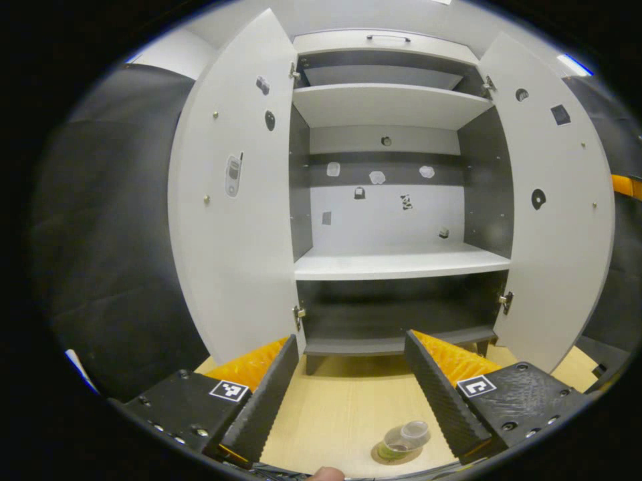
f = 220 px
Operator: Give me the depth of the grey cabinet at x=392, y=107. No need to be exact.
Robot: Roughly 419 mm
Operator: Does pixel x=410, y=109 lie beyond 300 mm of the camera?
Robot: Yep
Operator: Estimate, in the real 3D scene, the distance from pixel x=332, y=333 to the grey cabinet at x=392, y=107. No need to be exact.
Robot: Roughly 642 mm
